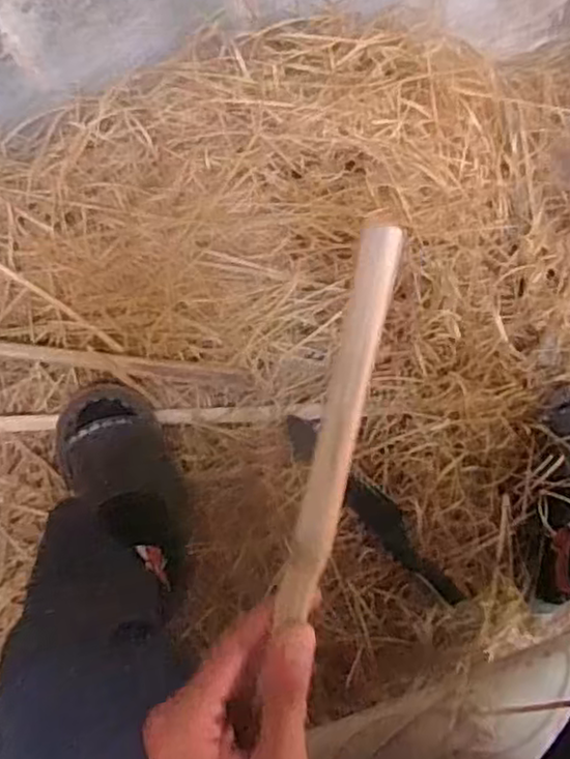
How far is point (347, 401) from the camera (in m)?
0.329
